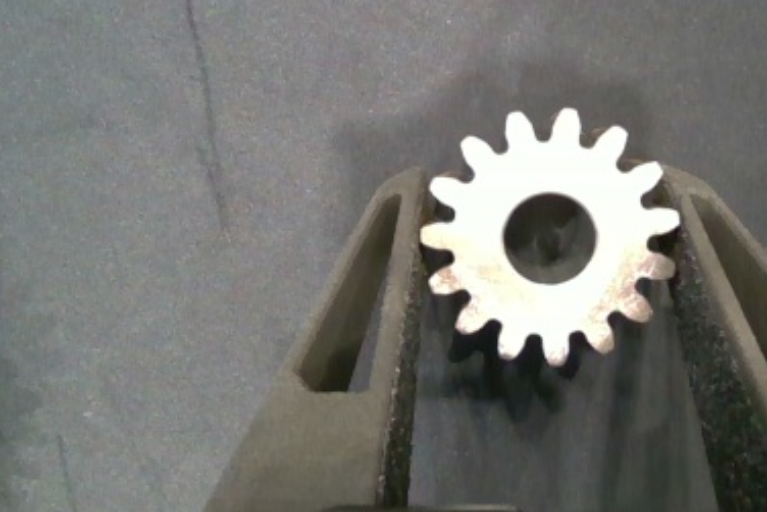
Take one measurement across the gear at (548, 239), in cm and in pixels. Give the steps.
Physical span ≈ 3.7 cm
Opposite edges: (540, 336), (559, 112)
Span in pixels = sqrt((559 - 540)^2 + (336 - 112)^2) = 225 px
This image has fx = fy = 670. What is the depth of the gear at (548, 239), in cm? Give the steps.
Depth = focal length * physical span / span in pixels = 670 * 3.7 / 225 = 11.0 cm
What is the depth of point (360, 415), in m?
0.07
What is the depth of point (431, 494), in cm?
13.7
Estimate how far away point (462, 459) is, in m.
0.14
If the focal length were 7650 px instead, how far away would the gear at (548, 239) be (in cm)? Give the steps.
Depth = focal length * physical span / span in pixels = 7650 * 3.7 / 225 = 125.8 cm
